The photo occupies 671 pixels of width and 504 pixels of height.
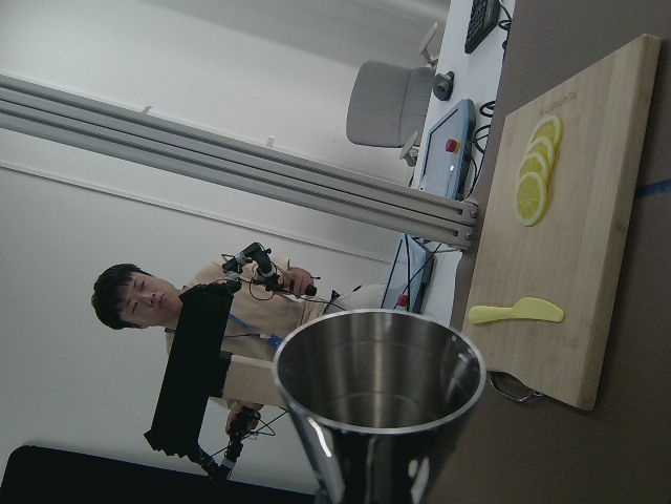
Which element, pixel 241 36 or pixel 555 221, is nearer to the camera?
pixel 555 221

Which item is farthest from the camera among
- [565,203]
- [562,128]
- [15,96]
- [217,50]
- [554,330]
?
[217,50]

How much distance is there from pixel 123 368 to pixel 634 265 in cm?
243.8

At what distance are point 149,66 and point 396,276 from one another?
2005 mm

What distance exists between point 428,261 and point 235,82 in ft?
6.346

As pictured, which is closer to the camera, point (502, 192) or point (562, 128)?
point (562, 128)

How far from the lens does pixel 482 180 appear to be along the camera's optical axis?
709 mm

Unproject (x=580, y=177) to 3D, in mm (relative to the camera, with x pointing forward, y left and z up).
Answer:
(465, -233, 73)

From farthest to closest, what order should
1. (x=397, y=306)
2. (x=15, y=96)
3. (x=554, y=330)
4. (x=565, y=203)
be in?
(x=397, y=306) > (x=15, y=96) > (x=565, y=203) > (x=554, y=330)

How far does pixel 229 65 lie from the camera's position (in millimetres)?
2619

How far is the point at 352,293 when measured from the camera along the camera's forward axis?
1.589m

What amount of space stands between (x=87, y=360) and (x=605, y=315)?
8.125 ft

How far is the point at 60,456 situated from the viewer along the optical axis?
224.5cm

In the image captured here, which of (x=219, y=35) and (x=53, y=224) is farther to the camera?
(x=219, y=35)

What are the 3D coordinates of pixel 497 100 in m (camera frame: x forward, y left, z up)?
(0.732, -0.242, 0.232)

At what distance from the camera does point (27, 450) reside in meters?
2.226

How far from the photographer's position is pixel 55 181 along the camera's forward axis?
7.895 feet

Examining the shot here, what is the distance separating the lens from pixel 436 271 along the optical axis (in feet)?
3.565

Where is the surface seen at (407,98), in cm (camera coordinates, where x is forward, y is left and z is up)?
(228.5, -33.4, 73.3)

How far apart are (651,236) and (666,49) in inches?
6.64

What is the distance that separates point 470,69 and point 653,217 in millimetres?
901

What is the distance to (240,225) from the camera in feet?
8.394

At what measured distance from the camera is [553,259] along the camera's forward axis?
1.564ft
